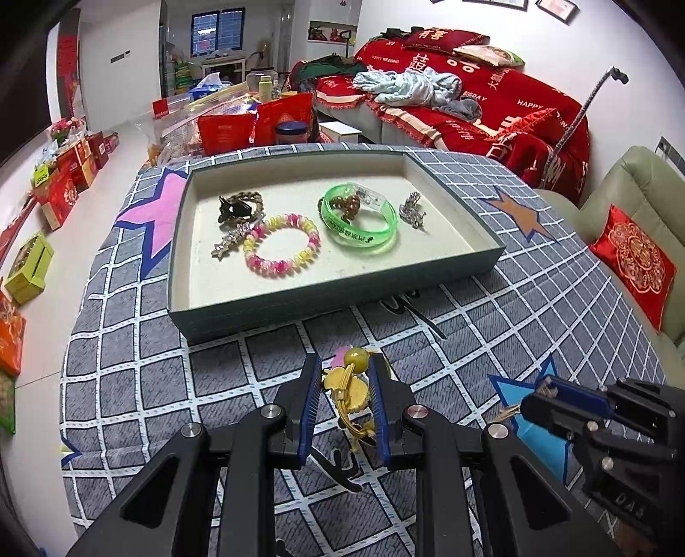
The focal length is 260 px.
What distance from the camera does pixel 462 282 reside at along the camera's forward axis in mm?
234

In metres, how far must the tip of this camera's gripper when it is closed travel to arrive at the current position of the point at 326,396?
0.040

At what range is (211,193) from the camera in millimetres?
271

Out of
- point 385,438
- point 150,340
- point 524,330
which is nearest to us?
point 385,438

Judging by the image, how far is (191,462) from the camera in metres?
0.053

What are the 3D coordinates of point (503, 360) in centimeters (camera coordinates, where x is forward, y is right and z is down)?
(18.6, 13.1, 5.5)

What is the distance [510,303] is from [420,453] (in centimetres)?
21.9

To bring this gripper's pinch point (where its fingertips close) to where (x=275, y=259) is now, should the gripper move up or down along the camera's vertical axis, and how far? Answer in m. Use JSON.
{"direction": "up", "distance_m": 0.063}

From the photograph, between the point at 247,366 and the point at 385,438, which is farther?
the point at 247,366

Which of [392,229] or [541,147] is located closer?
[392,229]

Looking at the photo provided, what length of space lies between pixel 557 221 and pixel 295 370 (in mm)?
540

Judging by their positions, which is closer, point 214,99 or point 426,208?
point 426,208

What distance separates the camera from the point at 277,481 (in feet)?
0.387

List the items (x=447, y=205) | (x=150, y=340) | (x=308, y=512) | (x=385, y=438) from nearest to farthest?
(x=385, y=438), (x=308, y=512), (x=150, y=340), (x=447, y=205)

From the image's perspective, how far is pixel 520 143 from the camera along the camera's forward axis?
70.2cm

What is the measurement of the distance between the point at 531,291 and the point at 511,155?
2.772 ft

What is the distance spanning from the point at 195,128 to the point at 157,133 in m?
0.157

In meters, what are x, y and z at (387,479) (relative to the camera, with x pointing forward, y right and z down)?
(0.126, 0.024, 0.108)

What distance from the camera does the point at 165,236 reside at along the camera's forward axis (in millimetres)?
224

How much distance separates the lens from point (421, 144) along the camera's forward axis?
3.726ft

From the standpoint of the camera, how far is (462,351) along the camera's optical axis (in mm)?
187

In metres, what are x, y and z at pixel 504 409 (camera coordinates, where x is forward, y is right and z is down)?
(0.159, 0.119, 0.087)

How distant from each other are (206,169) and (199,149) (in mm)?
492

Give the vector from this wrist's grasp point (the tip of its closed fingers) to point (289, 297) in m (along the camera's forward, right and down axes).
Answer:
(0.033, -0.035, -0.032)

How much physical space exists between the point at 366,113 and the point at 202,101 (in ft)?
3.622

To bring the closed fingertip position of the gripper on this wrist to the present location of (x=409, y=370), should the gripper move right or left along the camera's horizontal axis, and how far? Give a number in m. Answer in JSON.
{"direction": "right", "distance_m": 0.044}

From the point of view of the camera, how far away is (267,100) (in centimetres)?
83.1
